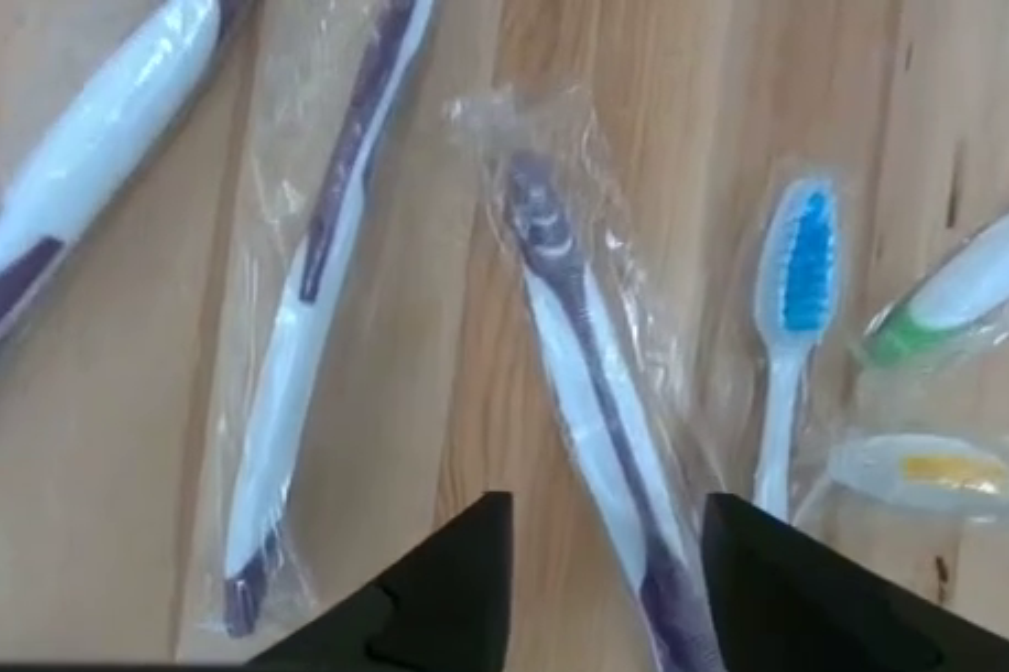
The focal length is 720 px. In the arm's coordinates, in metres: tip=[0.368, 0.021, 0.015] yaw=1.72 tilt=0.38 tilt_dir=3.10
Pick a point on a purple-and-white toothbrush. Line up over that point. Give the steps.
Purple-and-white toothbrush: pixel (595, 477)
Going straight down, the gripper lands at: (585, 499)
Gap right in the picture ≈ 0.002 m
Gap up in the picture ≈ 0.005 m
Picture right, in the arm's axes = (cos(yaw), sin(yaw)) = (cos(1.72), sin(1.72)) = (-0.149, 0.989)
Picture up, in the arm's axes = (-sin(yaw), cos(yaw)) = (-0.989, -0.149)
Move = gap right · picture right + gap up · picture up = 0.002 · (-0.149, 0.989) + 0.005 · (-0.989, -0.149) = (-0.005, 0.001) m
Goal = tip + move = (0.368, 0.021) + (-0.005, 0.001) = (0.363, 0.022) m
Distance to move = √((-0.005)² + 0.001²) = 0.005 m
Lined up to begin with (within 0.02 m)? 0.005 < 0.02, so yes
